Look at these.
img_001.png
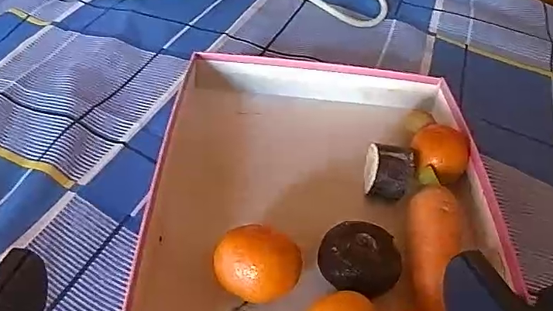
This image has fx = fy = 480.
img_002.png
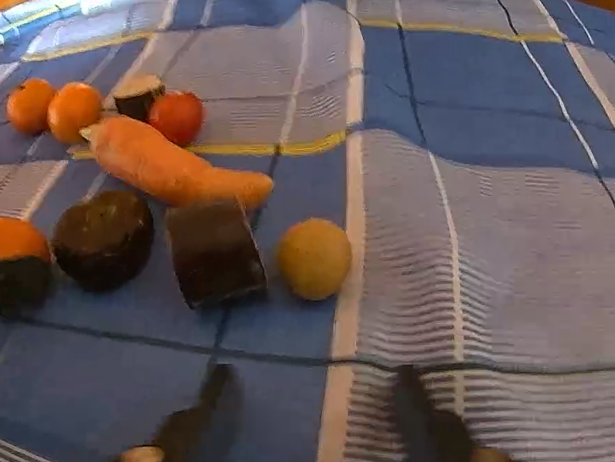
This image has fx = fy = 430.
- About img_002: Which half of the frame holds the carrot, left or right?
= left
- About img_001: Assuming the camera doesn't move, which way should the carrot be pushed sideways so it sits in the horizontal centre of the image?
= left
